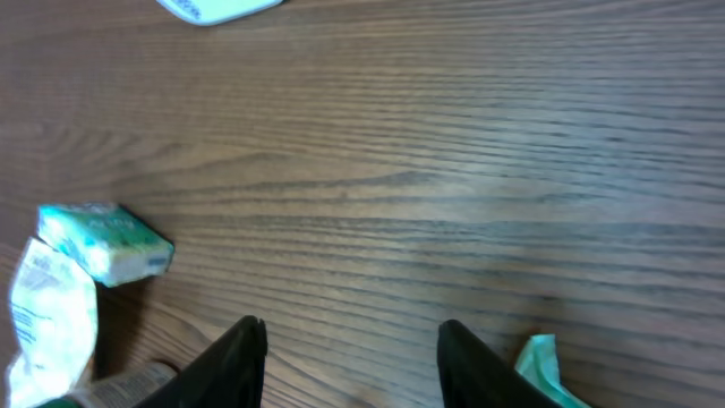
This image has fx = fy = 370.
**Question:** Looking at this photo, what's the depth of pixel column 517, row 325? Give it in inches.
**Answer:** 6.7

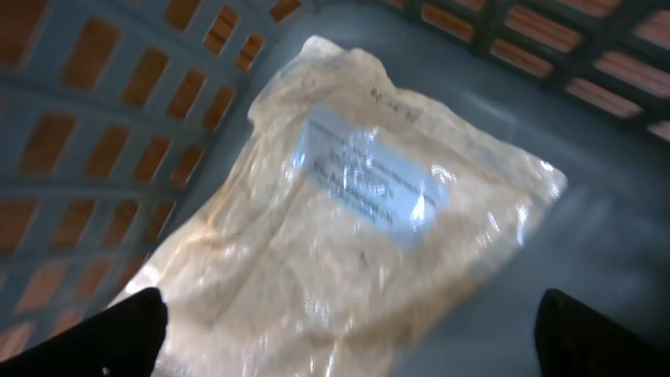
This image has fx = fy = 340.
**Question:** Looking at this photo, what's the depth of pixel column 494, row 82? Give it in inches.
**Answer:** 6.6

